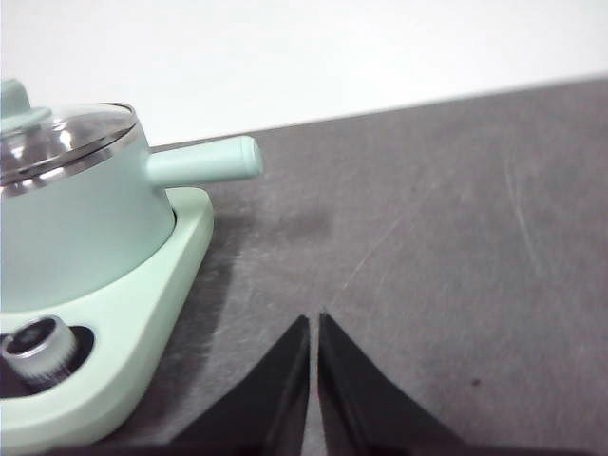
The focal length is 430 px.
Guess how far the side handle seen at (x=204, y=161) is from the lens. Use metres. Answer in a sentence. The depth of the side handle seen at (x=204, y=161) is 0.30 m.
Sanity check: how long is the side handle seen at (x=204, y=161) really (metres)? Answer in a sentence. At full length, the side handle seen at (x=204, y=161) measures close to 0.08 m.
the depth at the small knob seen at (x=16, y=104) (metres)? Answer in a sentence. The distance between the lens and the small knob seen at (x=16, y=104) is 0.29 m.
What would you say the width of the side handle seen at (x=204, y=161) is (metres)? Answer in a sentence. The side handle seen at (x=204, y=161) measures 0.03 m across.
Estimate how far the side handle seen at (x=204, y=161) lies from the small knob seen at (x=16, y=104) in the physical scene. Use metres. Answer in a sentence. A straight line from the small knob seen at (x=16, y=104) to the side handle seen at (x=204, y=161) would be 0.13 m long.
